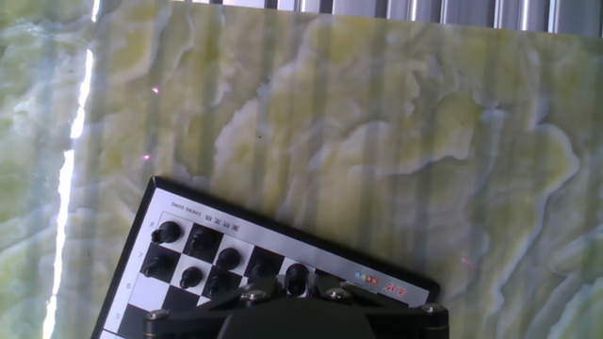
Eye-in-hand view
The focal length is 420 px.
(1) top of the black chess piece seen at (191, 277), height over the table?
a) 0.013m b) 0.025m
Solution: b
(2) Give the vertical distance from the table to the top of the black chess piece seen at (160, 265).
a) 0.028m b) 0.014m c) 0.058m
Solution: a
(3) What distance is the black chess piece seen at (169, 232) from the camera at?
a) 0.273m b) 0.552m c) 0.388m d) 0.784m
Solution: a
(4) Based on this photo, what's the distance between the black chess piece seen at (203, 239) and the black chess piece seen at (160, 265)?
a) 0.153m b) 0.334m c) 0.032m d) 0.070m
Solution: c
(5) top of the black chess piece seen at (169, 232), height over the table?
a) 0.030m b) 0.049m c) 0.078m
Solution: a
